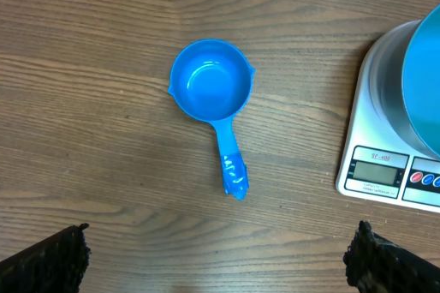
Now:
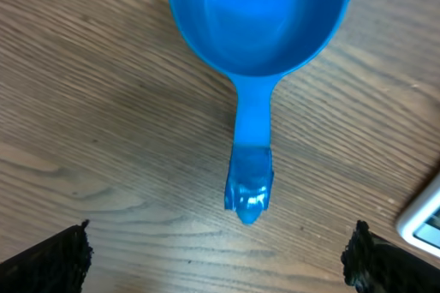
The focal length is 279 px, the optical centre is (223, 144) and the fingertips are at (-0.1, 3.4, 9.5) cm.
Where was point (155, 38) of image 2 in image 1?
[166, 117]
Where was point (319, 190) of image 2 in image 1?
[282, 178]
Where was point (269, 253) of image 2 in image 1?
[266, 230]
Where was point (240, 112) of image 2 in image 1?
[219, 138]
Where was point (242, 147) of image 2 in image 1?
[224, 156]
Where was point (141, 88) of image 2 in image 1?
[163, 146]
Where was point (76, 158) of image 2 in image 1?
[131, 198]
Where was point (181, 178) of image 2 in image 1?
[197, 194]
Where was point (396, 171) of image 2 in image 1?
[322, 154]
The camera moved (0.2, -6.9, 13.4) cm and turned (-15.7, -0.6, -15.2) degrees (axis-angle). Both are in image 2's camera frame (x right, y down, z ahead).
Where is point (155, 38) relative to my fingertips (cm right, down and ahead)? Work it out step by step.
Same point in image 1: (166, 117)
Lens distortion: small
With the camera's turn undone = (166, 117) rotated by (15.7, 0.6, 15.2) degrees = (185, 21)
Shift in x = 185 - 155 = 30 px
Pixels from centre = 185 - 223 = -38 px
Depth = (focal length * move right - pixels from centre * move ahead) / shift = (279 * 0.2 - (-38) * 13.4) / 30 = (55.8 - (-509.2)) / 30 = 565 / 30 = 18.8 cm
Right of the camera = (x - centre x) * depth / focal length = (155 - 223) * 18.8 / 279 = -4.6 cm
Down from the camera = (y - centre y) * depth / focal length = (38 - 144) * 18.8 / 279 = -7.1 cm
From the fingertips = (right, down, depth) - fingertips = (-4.6, -7.1, 18.8) - (-0.1, 3.4, 9.5) = (-4.5, -10.5, 9.3) cm
Between the fingers? no
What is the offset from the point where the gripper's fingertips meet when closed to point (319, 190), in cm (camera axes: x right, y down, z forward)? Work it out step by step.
Same point in image 1: (282, 178)
Lens distortion: small
With the camera's turn undone = (282, 178) rotated by (15.7, 0.6, 15.2) degrees = (284, 117)
Shift in y = 117 - 190 = -73 px
Pixels from centre = 117 - 144 = -27 px
Depth = (focal length * move down - pixels from centre * move ahead) / shift = (279 * (-6.9) - (-27) * 13.4) / (-73) = (-1925.1 - (-361.8)) / (-73) = -1563.3 / (-73) = 21.4 cm
Right of the camera = (x - centre x) * depth / focal length = (319 - 223) * 21.4 / 279 = 7.4 cm
Down from the camera = (y - centre y) * depth / focal length = (190 - 144) * 21.4 / 279 = 3.5 cm
From the fingertips = (right, down, depth) - fingertips = (7.4, 3.5, 21.4) - (-0.1, 3.4, 9.5) = (7.5, 0.1, 11.9) cm
Between the fingers? no
